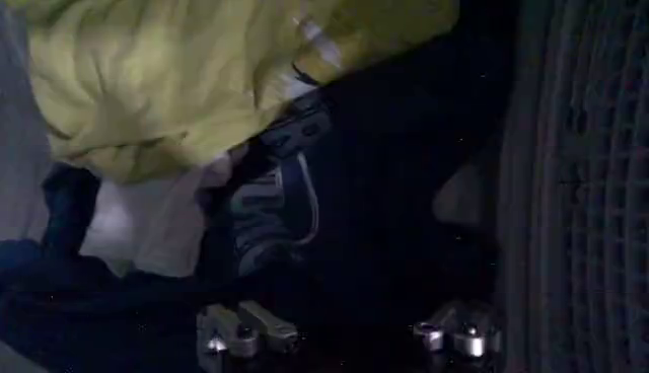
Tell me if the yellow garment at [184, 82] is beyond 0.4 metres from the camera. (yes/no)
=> no
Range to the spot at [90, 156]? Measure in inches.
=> Estimated at 9.1 inches.
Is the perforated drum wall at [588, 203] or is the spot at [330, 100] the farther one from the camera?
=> Farther: the spot at [330, 100]
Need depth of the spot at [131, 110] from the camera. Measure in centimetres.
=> 22.1 centimetres.
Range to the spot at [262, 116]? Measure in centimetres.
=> Depth: 22.9 centimetres.
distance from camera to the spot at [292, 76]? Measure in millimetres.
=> About 210 millimetres.
